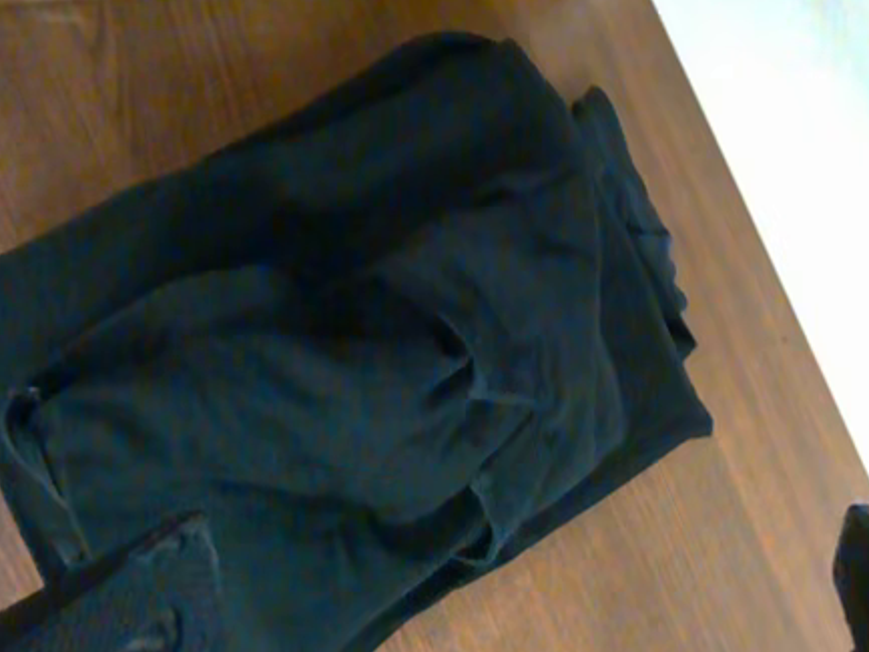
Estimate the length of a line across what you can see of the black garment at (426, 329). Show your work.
Physical size ≈ 37.7 cm
Endpoints: (24, 536), (652, 214)
Size in the image = √((652 − 24)² + (536 − 214)²) = 706 px
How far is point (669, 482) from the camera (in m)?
0.446
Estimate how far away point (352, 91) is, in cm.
30.7
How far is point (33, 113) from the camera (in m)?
0.305
